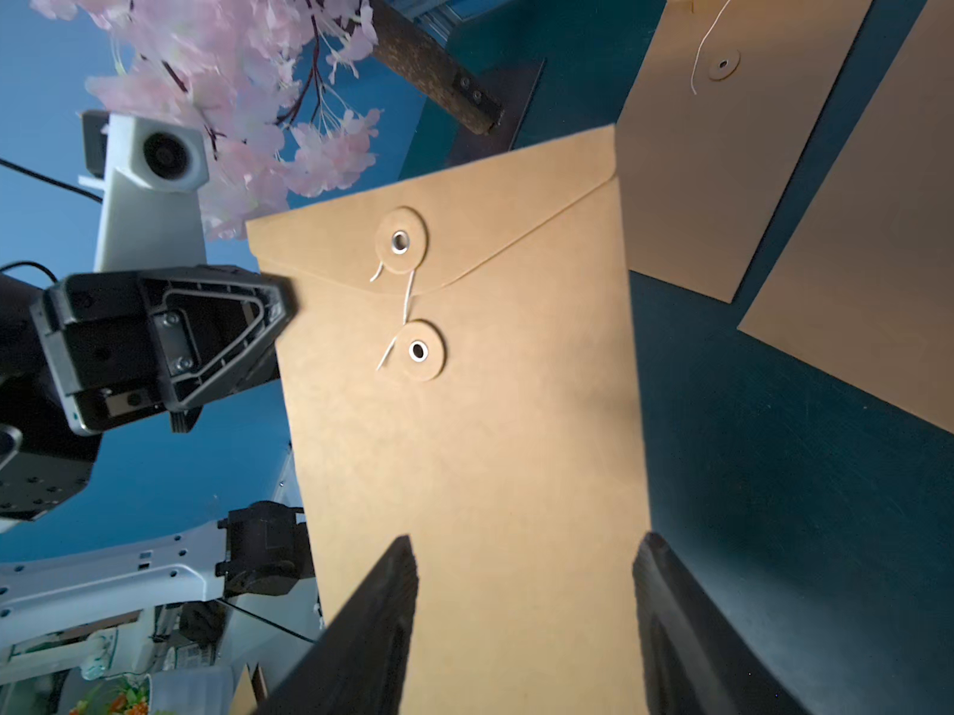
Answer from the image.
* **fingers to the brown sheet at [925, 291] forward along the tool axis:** 14.6 cm
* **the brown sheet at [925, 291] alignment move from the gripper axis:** 22.1 cm right, 0.9 cm up
